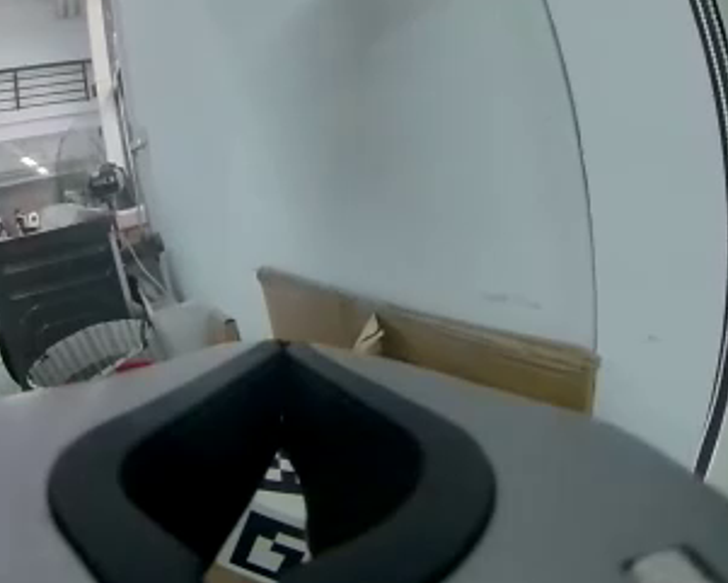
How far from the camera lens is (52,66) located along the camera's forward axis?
3548 millimetres

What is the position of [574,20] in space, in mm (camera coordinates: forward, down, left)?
(200, -173, -159)

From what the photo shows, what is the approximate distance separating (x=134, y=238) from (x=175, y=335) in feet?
3.42

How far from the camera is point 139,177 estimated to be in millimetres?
1793

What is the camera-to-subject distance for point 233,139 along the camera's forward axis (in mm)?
693

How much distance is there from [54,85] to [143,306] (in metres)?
5.51

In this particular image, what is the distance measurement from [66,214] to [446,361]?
4.360 feet

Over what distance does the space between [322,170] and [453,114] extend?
0.769 feet

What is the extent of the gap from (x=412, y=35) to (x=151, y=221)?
200.8 cm

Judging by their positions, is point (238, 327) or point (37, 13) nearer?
point (238, 327)

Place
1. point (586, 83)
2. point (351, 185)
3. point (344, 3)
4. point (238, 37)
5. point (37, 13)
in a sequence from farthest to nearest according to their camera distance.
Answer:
1. point (37, 13)
2. point (238, 37)
3. point (351, 185)
4. point (344, 3)
5. point (586, 83)

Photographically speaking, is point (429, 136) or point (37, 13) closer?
point (429, 136)

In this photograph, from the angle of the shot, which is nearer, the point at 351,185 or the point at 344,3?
the point at 344,3

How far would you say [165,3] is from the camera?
76.4cm

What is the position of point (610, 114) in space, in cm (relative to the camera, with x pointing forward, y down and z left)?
(21.5, -10.6, -17.4)

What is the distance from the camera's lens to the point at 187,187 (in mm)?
1067

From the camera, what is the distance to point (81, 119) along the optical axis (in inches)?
166.21

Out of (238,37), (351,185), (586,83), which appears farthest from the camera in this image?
(238,37)

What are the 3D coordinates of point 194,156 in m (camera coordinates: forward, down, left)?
(0.920, -0.373, 0.484)

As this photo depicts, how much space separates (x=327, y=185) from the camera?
505mm

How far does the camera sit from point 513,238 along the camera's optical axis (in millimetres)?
333

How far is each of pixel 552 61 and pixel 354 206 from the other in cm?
30.1

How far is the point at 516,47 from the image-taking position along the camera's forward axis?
9.80 inches
